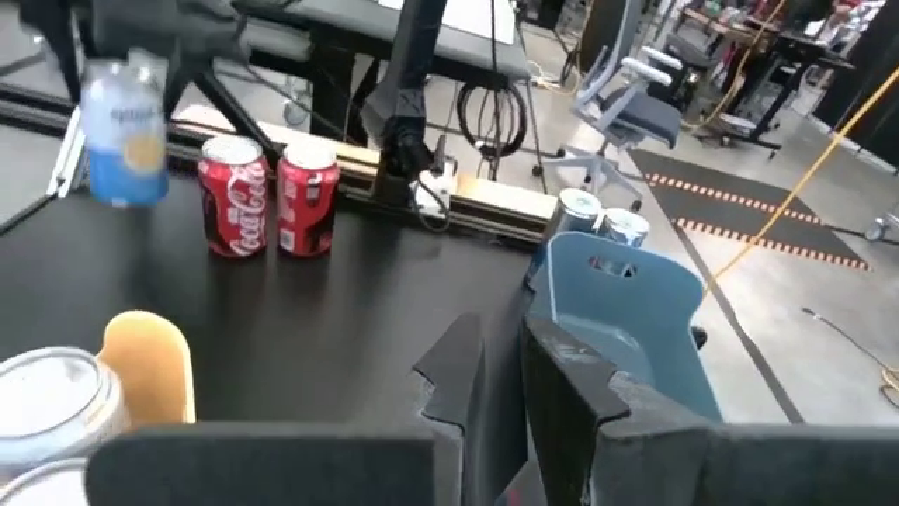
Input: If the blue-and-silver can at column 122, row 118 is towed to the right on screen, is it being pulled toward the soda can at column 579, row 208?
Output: Yes
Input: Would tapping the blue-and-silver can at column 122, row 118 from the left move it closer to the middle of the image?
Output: Yes
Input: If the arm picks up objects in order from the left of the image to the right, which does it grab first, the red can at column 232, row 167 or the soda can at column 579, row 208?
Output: The red can
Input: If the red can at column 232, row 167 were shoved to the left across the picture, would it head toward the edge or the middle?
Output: The edge
